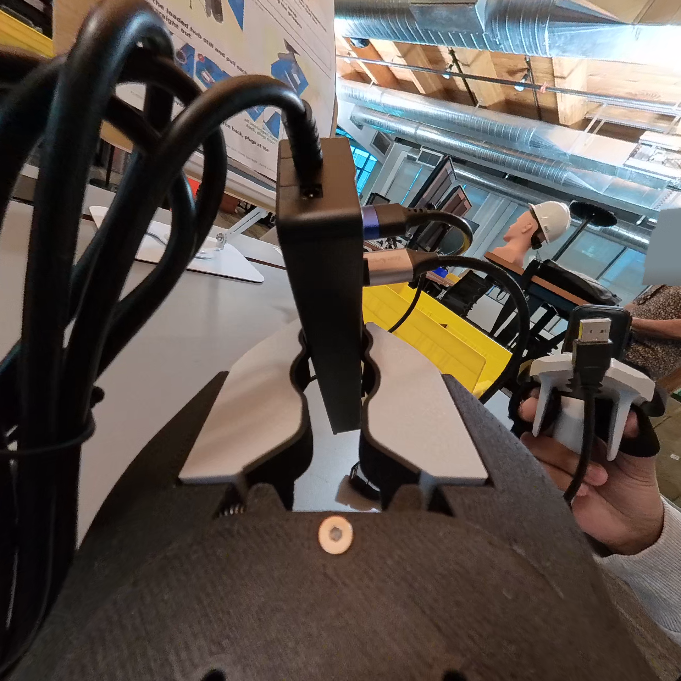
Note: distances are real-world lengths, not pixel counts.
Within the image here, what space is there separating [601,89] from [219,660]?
17.593ft

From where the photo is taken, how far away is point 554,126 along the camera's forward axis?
12.611ft

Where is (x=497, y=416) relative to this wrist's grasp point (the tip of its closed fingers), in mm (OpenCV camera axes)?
(285, 147, 371)

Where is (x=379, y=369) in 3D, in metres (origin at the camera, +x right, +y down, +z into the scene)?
(0.013, 0.010, 0.095)

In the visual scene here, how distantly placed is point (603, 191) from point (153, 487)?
19.197 ft

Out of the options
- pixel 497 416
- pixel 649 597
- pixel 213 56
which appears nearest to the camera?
pixel 649 597

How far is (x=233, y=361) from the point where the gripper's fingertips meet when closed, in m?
0.179

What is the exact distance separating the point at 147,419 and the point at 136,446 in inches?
0.87

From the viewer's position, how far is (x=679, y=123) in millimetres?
2993

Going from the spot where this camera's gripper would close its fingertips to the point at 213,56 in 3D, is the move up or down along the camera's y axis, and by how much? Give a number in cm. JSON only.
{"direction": "up", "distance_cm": 30.5}

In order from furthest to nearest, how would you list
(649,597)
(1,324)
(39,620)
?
1. (649,597)
2. (1,324)
3. (39,620)

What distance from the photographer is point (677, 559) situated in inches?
8.82

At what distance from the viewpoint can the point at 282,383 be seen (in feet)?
0.291

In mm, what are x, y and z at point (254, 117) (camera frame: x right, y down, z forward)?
(-110, -282, 362)

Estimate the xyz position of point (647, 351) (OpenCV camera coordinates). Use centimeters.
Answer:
(174.3, 6.3, 162.3)

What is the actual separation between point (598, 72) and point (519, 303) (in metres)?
4.993

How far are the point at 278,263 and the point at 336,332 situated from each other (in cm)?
60.5

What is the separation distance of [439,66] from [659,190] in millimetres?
3468

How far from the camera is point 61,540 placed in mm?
58

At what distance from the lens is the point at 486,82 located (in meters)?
4.142

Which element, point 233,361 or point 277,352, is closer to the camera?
point 277,352

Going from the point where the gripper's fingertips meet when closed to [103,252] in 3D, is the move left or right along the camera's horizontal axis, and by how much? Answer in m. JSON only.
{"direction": "left", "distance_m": 0.037}

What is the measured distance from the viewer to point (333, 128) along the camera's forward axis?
476 millimetres

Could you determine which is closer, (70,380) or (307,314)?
(70,380)

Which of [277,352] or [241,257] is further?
[241,257]

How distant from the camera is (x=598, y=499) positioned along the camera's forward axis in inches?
9.13

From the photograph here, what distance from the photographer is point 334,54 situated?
1.486 ft
